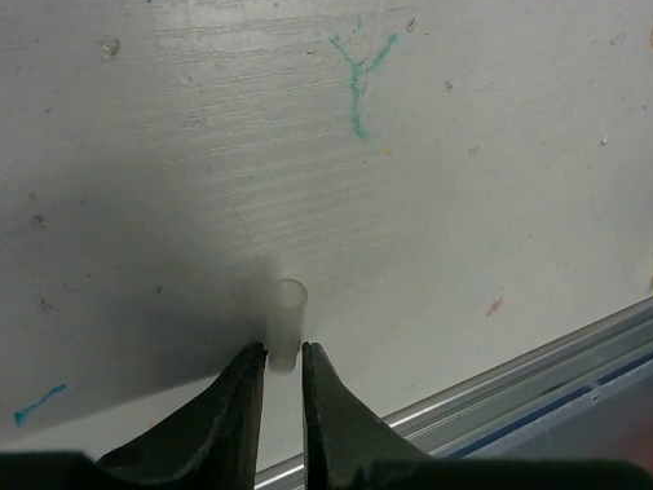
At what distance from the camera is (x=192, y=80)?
0.094 meters

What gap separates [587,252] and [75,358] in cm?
19.1

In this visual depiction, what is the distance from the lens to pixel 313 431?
0.281 ft

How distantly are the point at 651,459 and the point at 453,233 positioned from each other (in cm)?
57.4

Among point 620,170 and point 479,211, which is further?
point 620,170

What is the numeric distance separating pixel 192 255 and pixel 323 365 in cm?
4.1

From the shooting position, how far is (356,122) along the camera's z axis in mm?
117

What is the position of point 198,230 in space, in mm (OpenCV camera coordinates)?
(-29, -3, 114)

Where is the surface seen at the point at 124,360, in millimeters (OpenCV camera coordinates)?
(-52, 29, 126)

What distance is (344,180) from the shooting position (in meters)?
0.125

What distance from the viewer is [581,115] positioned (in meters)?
0.153

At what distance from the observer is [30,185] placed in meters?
0.091

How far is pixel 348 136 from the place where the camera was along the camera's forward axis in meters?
0.118

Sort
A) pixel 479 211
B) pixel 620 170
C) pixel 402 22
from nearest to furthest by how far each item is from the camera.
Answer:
pixel 402 22, pixel 479 211, pixel 620 170

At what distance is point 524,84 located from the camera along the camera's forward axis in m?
0.135

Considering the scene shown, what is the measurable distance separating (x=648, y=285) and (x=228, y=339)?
227 mm
